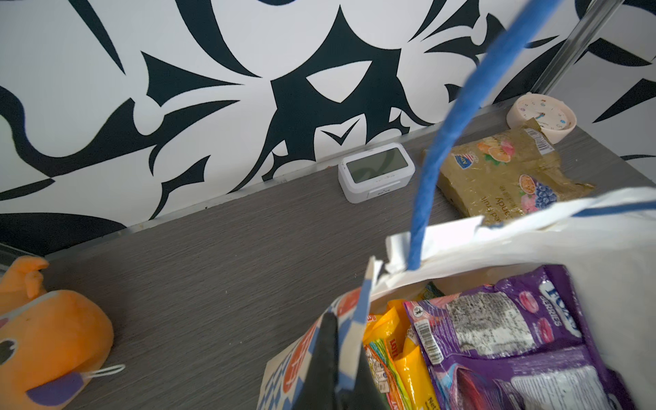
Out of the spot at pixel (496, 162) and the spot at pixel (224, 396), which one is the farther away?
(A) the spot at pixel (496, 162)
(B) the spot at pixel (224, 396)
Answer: A
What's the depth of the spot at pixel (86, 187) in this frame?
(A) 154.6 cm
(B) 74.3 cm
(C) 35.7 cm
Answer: C
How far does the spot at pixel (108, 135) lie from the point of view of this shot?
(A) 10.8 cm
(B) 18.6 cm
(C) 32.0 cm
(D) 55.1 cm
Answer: C
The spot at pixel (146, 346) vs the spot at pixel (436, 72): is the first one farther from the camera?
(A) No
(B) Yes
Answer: A
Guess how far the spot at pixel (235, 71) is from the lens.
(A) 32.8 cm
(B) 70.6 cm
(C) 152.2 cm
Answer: A
